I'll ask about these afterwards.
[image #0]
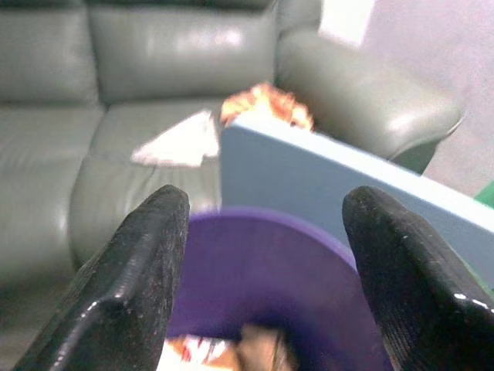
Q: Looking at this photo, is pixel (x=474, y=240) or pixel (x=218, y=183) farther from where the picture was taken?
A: Pixel (x=218, y=183).
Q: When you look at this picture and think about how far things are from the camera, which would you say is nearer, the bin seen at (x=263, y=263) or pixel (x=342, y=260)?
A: Pixel (x=342, y=260).
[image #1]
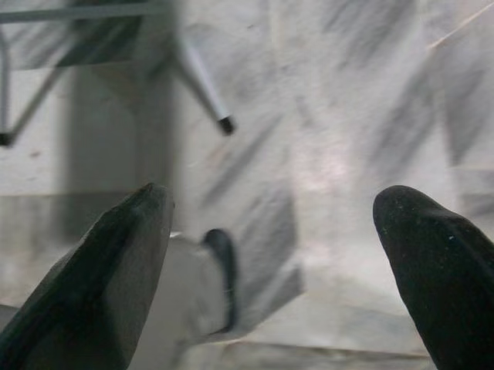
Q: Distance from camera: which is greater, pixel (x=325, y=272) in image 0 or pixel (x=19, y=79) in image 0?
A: Pixel (x=19, y=79) in image 0.
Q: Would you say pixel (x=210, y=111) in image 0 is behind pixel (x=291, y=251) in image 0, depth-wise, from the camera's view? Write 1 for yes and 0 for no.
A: 1
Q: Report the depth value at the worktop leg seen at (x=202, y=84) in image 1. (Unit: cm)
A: ~67.4 cm.
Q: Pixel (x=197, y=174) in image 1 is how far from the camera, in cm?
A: ~65.5 cm.
